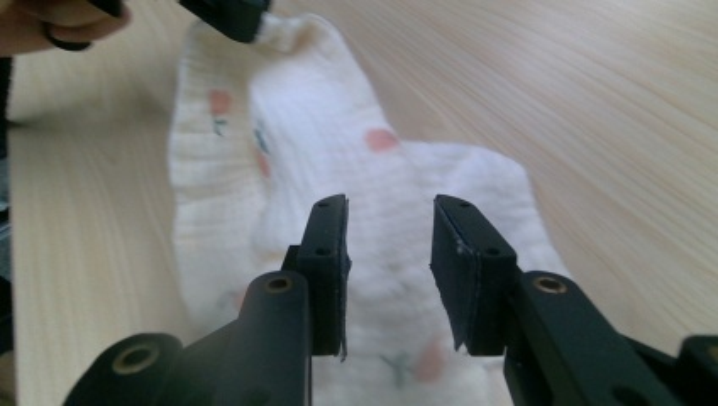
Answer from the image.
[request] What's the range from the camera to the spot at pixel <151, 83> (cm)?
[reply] 30.1 cm
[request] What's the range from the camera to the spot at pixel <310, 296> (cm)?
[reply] 7.4 cm
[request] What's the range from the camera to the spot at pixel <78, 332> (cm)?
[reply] 18.6 cm
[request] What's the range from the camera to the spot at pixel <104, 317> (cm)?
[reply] 18.9 cm
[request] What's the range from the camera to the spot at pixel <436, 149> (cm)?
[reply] 21.0 cm
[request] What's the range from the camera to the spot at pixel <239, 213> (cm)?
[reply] 21.1 cm
